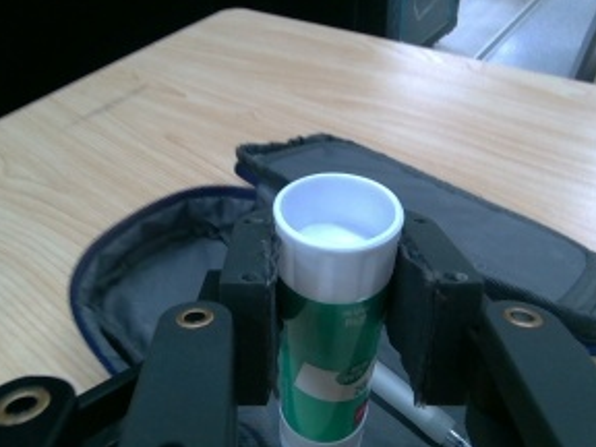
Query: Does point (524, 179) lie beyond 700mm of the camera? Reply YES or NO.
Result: NO
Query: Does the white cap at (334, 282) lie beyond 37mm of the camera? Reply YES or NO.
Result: YES
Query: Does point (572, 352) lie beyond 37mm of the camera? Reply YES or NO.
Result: YES
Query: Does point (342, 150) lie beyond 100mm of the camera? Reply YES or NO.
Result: YES
